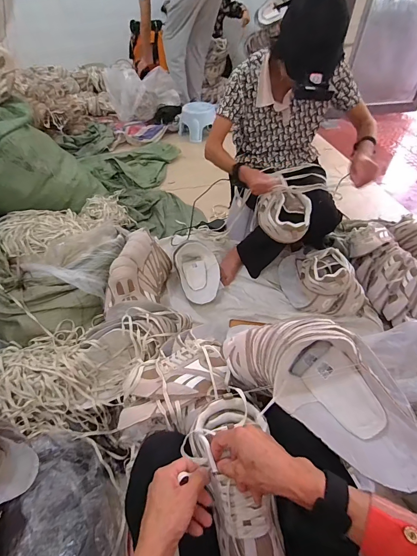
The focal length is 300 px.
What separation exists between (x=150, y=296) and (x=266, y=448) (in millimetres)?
709

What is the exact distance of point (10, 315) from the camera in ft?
3.150

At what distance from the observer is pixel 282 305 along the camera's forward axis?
44.06 inches

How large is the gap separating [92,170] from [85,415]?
1.509m

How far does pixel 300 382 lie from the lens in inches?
21.46

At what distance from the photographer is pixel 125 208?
1453 mm

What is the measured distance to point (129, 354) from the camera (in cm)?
89.0

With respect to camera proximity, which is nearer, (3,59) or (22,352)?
(22,352)

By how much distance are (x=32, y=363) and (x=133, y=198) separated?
1044 millimetres

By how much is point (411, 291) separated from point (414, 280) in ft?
0.168

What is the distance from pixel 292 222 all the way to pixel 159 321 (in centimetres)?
49.9

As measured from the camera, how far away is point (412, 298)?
1047mm

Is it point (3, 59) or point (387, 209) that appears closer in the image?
point (3, 59)

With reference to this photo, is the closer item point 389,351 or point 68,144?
point 389,351

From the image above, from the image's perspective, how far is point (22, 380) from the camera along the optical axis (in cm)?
78.3

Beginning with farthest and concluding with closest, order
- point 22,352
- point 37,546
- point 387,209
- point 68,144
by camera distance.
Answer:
point 68,144, point 387,209, point 22,352, point 37,546

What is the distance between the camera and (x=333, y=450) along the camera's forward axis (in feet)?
1.486

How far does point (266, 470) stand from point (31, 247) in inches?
42.74

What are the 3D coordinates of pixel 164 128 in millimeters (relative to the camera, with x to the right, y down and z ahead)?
(-347, -1177, 2279)

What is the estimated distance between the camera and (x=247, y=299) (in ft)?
3.878

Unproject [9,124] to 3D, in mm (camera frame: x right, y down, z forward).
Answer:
(-764, -589, 1088)

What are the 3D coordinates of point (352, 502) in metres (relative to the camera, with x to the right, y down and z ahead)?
(0.151, 0.237, 0.328)

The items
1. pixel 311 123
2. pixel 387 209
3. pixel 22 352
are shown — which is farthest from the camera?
pixel 387 209
